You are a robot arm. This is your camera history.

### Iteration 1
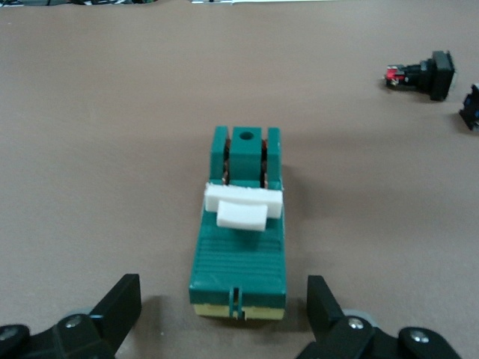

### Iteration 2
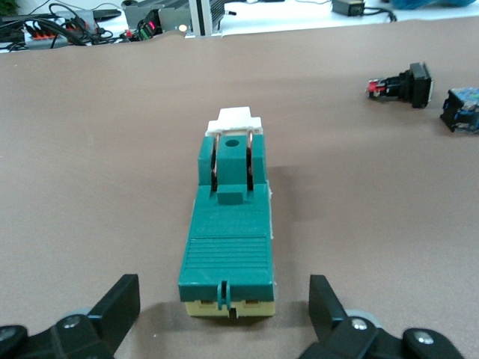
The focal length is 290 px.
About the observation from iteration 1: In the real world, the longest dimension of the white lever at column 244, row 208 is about 2.3 centimetres.
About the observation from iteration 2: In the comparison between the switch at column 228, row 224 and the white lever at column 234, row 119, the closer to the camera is the switch.
